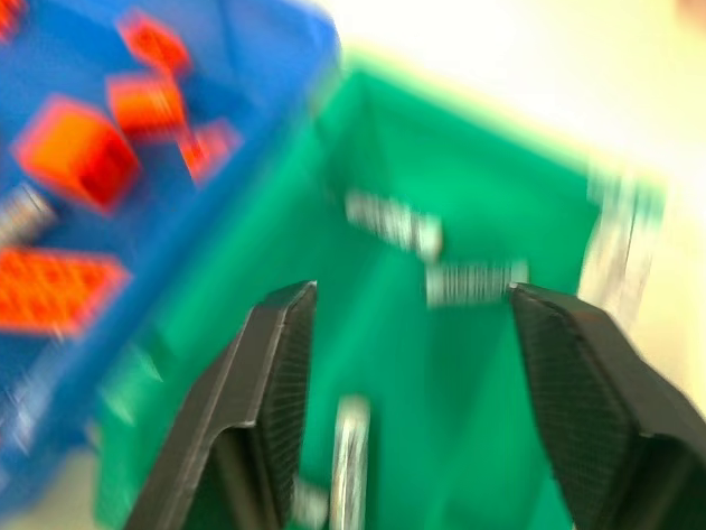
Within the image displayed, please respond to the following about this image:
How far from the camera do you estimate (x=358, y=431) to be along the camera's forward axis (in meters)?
0.177

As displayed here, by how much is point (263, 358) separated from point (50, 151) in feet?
0.572

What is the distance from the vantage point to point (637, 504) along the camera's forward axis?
2.41 inches

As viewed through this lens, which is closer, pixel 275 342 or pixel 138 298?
pixel 275 342

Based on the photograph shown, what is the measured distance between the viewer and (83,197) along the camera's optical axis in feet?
0.650

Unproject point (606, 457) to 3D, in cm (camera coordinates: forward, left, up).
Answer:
(6.3, -3.6, -2.8)

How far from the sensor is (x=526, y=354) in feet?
0.303

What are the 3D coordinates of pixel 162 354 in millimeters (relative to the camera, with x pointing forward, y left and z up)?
(136, 59, -28)

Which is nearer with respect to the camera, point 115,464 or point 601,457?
point 601,457

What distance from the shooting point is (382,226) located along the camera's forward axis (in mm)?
217

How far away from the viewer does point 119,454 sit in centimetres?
13.2

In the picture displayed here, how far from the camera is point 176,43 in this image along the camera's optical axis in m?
0.228

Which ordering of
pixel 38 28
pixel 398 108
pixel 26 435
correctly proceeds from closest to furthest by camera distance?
pixel 26 435
pixel 398 108
pixel 38 28

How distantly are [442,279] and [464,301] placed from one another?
0.048 ft

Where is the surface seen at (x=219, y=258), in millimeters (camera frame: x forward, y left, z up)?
(146, 44, 2)

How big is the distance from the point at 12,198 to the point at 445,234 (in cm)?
20.1

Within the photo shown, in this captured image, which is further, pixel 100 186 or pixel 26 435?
pixel 100 186

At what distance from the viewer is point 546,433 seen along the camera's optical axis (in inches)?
3.24

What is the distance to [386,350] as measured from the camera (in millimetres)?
196

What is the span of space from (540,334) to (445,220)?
12.5cm

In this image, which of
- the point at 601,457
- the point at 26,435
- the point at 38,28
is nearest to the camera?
the point at 601,457
